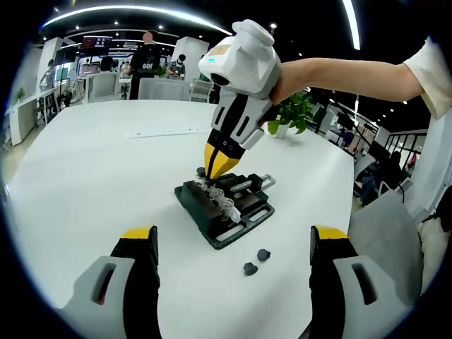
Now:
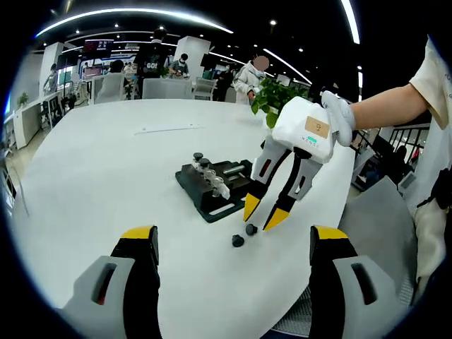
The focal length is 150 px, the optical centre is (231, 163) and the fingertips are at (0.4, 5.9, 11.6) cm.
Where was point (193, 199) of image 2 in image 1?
[197, 222]
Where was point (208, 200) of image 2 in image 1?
[216, 225]
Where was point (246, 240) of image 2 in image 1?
[258, 267]
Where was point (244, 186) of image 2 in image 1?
[253, 204]
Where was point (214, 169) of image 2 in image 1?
[221, 187]
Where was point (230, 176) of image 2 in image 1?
[237, 193]
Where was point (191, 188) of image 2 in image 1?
[195, 210]
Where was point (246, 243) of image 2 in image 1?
[258, 270]
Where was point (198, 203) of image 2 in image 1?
[204, 228]
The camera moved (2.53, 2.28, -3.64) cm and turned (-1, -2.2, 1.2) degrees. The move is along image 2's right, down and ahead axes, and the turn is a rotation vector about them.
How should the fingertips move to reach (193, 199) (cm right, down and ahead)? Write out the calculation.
Same point in image 1: (197, 222)
Lens distortion: too large to triangulate
Estimated depth ~ 24.8 cm
Right of the camera ~ -6.7 cm
Down from the camera ~ 6.2 cm
From the fingertips = (right, down, depth) - fingertips = (-6.7, 6.2, 24.8) - (0.4, 5.9, 11.6) = (-7.1, 0.3, 13.2) cm
Between the fingers? no
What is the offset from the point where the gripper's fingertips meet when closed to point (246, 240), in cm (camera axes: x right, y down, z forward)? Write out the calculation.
Same point in image 1: (258, 267)
Lens distortion: too large to triangulate
Estimated depth ~ 21.1 cm
Right of the camera ~ 2.2 cm
Down from the camera ~ 12.0 cm
From the fingertips = (right, down, depth) - fingertips = (2.2, 12.0, 21.1) - (0.4, 5.9, 11.6) = (1.8, 6.1, 9.5) cm
Between the fingers? no
